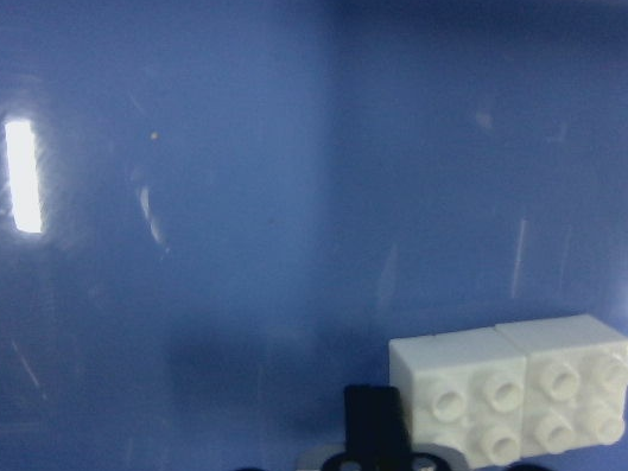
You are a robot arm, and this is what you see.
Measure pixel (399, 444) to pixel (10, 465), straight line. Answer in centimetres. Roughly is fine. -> 10 cm
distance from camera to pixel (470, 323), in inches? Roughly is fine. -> 6 in
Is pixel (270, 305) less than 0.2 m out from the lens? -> yes
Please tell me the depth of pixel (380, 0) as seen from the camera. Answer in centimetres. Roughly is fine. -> 13 cm
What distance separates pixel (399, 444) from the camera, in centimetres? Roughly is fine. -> 13 cm
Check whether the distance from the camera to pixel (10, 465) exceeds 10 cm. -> yes
